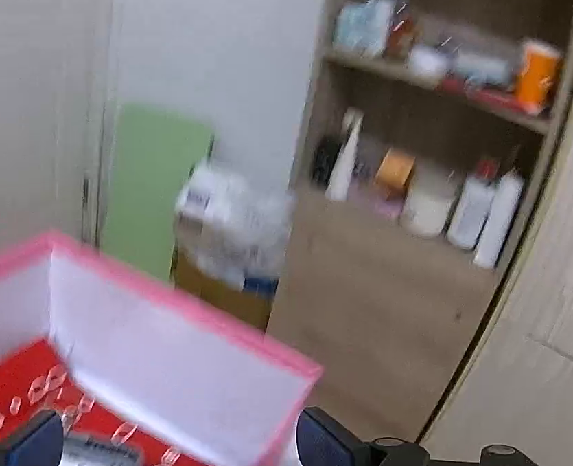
For the spot at pixel column 237, row 183 and the spot at pixel column 337, row 105, which is farther from the camera?
Answer: The spot at pixel column 237, row 183
Give the depth of the spot at pixel column 38, row 91 relative to the camera.
Answer: 138.2 cm
In this picture, how far from the camera is the spot at pixel column 164, row 324?
Answer: 27.9 cm
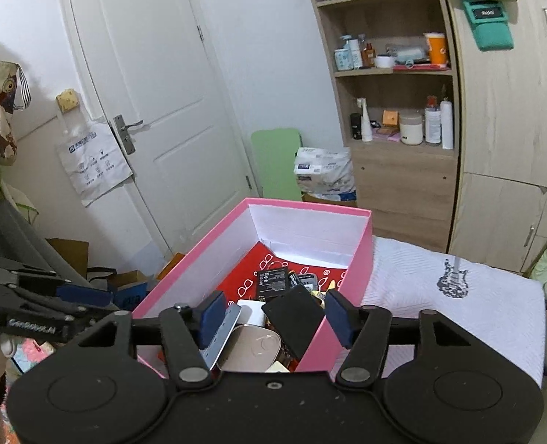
For the spot at pixel column 392, row 108 and the spot at pixel column 443, row 107, which is farther from the camera?
Answer: The spot at pixel column 392, row 108
Give the depth of the spot at pixel column 246, row 269 relative to the camera.
Answer: 40.1 cm
In this picture, how far from the camera is the spot at pixel column 242, row 25?
Answer: 124.0 cm
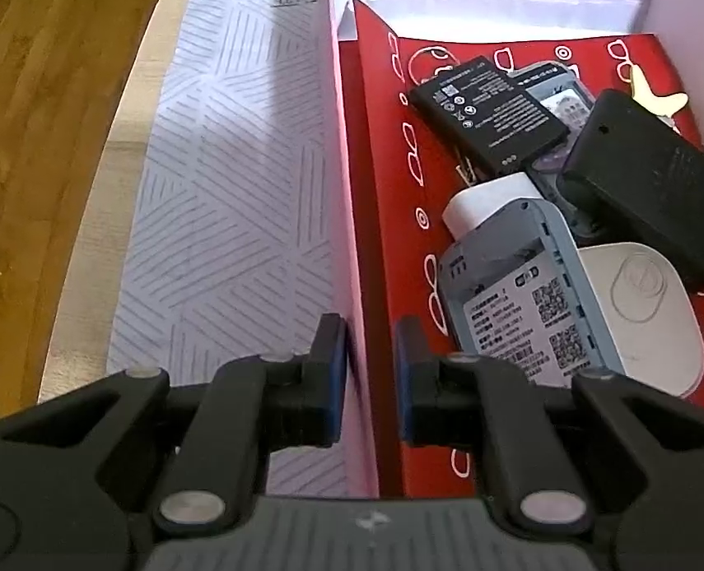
For the spot at pixel column 69, row 113 and the spot at pixel column 398, row 200, which is farther from the camera?
Answer: The spot at pixel column 69, row 113
Give the depth of the spot at pixel column 489, row 511 relative to the camera.
Answer: 6.5 cm
In this picture, how far from the camera is the spot at pixel column 504, row 23?
Answer: 32.7 cm
